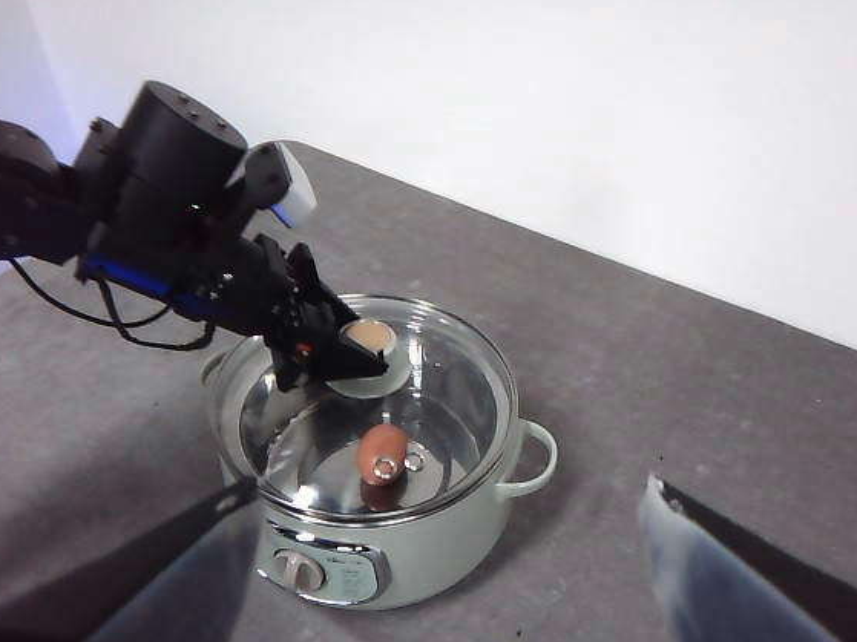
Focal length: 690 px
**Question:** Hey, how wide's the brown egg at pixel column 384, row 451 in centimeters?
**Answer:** 3.9 centimetres.

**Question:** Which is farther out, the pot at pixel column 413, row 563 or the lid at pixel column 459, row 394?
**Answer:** The lid.

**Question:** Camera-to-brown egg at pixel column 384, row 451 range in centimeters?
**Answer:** 56.6 centimetres.

